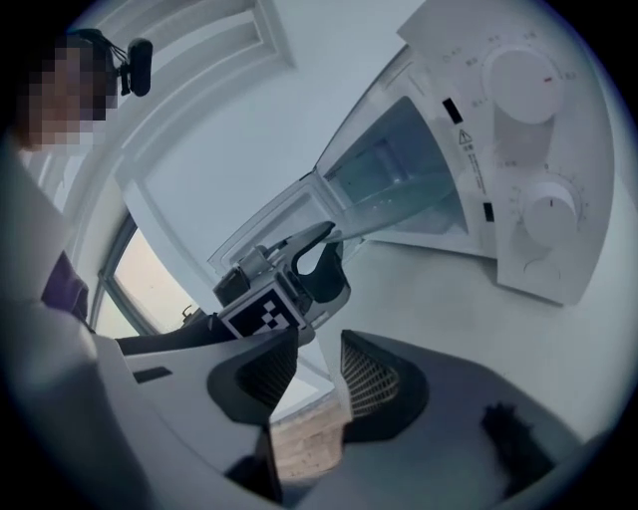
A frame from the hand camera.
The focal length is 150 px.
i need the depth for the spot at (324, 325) ~11.4 inches.
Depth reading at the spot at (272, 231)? ~14.3 inches.
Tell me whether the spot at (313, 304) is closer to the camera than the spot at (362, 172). Yes.
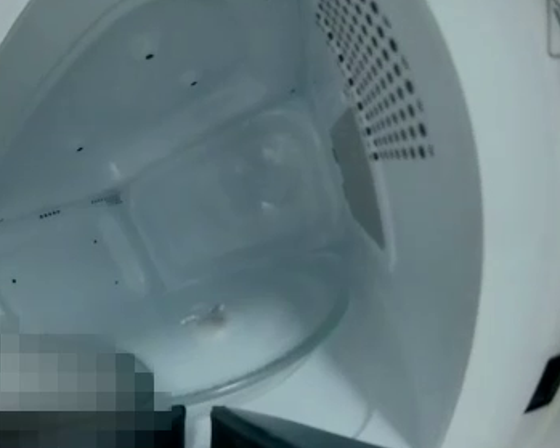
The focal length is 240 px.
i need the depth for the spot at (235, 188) ~12.0 inches.
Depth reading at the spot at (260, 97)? ~9.7 inches.
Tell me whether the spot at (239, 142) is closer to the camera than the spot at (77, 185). No.
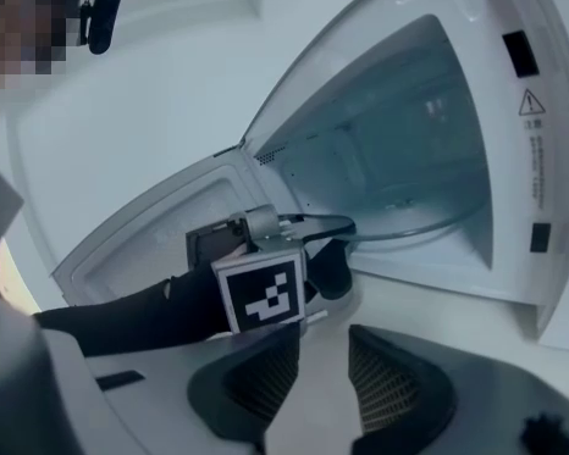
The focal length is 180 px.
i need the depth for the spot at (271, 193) ~12.4 inches.
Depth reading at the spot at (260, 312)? ~4.4 inches.
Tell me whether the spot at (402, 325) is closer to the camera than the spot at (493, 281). No.
